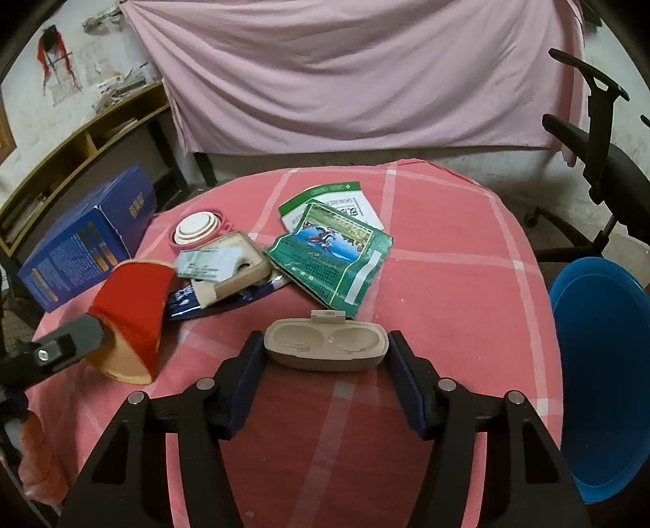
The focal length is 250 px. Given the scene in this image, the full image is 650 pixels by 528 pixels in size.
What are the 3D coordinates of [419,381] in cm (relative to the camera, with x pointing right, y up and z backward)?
(3.4, -3.9, -7.6)

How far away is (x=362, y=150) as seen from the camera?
89.8 centimetres

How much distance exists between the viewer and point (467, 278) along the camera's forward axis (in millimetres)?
135

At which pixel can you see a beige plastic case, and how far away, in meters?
[325, 343], 0.107 meters

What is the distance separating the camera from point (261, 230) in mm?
204

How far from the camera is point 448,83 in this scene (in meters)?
0.58

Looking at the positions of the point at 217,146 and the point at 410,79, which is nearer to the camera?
the point at 410,79

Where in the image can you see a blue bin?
(601, 366)

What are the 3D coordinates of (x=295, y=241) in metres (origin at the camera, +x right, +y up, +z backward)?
(-0.017, 0.019, -0.157)

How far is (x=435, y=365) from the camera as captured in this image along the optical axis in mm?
102

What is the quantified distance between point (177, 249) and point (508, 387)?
241mm

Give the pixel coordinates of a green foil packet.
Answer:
[337, 260]

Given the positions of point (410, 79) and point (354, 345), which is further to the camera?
point (410, 79)

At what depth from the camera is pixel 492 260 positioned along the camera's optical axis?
0.14 meters

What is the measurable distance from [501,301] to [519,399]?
0.255 ft

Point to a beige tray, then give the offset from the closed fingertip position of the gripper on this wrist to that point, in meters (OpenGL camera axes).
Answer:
(252, 273), offset (-0.042, 0.035, -0.011)

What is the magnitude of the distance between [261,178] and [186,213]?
93mm

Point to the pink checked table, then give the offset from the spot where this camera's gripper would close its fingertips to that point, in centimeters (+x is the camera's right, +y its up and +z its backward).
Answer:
[447,292], offset (7.1, 2.4, -0.2)

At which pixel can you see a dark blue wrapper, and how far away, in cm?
[191, 303], 13.4 cm

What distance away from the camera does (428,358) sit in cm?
10.5

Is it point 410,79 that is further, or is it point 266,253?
point 410,79

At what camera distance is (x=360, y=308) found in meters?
0.14

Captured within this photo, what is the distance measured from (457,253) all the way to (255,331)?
0.441 ft
